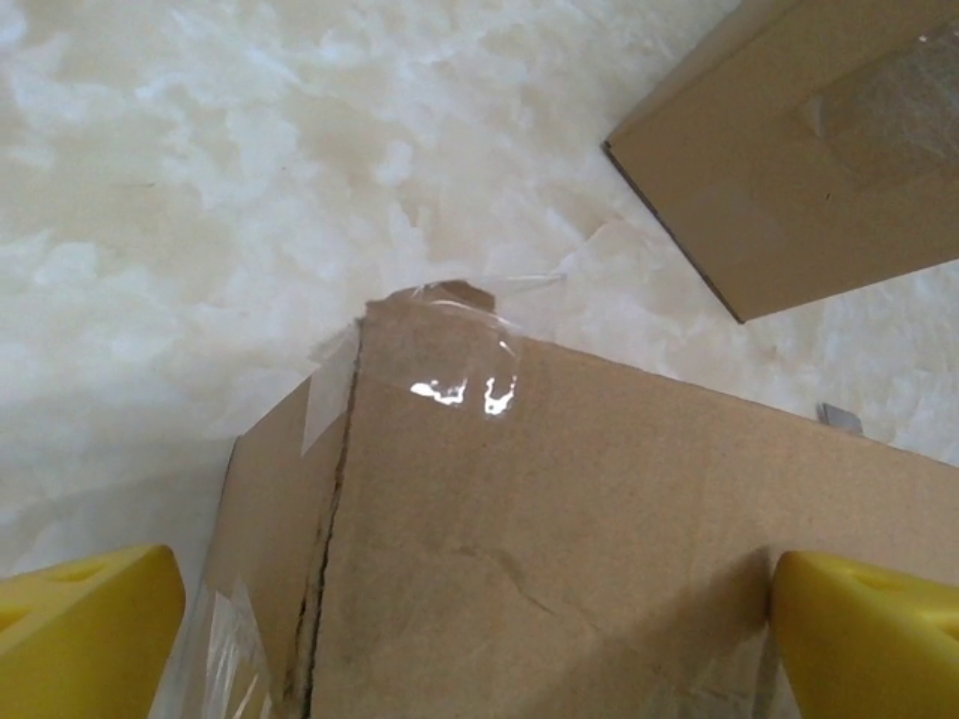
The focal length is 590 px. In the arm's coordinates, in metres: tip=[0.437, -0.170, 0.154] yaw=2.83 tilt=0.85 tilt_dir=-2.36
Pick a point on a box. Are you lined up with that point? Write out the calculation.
Box: pixel (794, 156)
Going straight down, the gripper lands at: (474, 579)
Error right in the image ~ 0.183 m
Error up in the image ~ 0.168 m
Image right, in the arm's axes = (cos(yaw), sin(yaw)) = (cos(2.83), sin(2.83)) = (-0.952, 0.307)
Image up, in the arm's axes = (-sin(yaw), cos(yaw)) = (-0.307, -0.952)
Move = error right * image right + error up * image up = 0.183 * (-0.952, 0.307) + 0.168 * (-0.307, -0.952) = (-0.226, -0.104) m
Target = tip + move = (0.437, -0.170) + (-0.226, -0.104) = (0.211, -0.274) m
Length of the move = sqrt((-0.226)**2 + (-0.104)**2) = 0.249 m
Lined up (within 0.02 m)? 0.249 >= 0.02, so no
